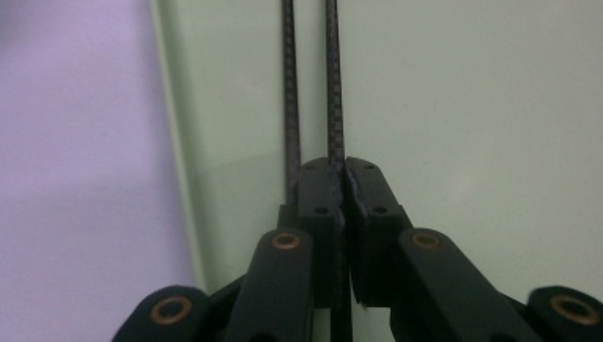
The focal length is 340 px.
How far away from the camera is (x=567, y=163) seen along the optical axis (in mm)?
147

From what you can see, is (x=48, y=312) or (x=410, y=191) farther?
(x=410, y=191)

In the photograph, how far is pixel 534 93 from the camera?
15.5 cm

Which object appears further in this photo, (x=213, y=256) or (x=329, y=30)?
(x=329, y=30)

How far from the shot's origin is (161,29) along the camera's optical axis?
125 millimetres

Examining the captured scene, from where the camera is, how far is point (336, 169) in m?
0.10

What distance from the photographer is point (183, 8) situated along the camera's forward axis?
0.417 ft

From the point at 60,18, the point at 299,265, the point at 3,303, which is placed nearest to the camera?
the point at 299,265

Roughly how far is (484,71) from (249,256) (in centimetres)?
13.0

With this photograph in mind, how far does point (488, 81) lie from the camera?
15.1 cm

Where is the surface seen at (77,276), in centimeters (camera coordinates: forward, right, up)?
(9.6, -6.3, -3.0)

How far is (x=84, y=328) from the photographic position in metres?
0.09

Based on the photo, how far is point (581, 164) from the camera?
0.487 feet

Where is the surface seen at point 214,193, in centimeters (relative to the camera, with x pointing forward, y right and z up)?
(10.8, -2.7, -0.7)

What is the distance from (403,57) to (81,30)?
12.4 cm

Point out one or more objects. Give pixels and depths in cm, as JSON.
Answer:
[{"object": "green tray", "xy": [482, 93], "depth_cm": 14.8}, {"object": "sticks", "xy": [334, 71], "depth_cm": 13.1}]

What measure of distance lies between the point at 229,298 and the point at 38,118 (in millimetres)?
90

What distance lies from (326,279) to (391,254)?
1.5 cm
